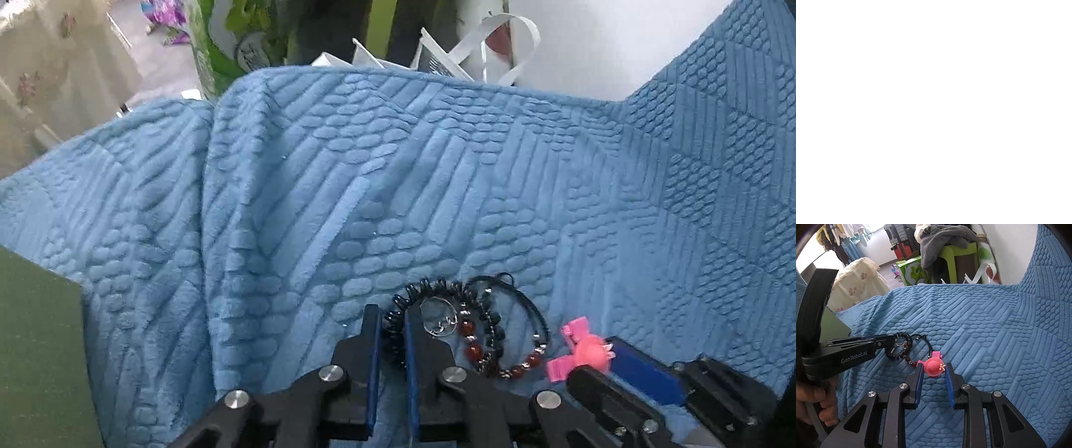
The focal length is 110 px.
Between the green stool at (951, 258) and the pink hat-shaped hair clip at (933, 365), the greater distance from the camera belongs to the green stool.
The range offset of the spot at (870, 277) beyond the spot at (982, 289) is 37.3 cm.
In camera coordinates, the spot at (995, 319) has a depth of 16.7 cm.
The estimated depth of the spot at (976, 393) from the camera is 6.6 cm.
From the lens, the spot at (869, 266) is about 53.6 cm away.
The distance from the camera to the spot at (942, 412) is 11.6 cm.
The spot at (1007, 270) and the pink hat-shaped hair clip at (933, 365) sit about 53.1 cm from each other.
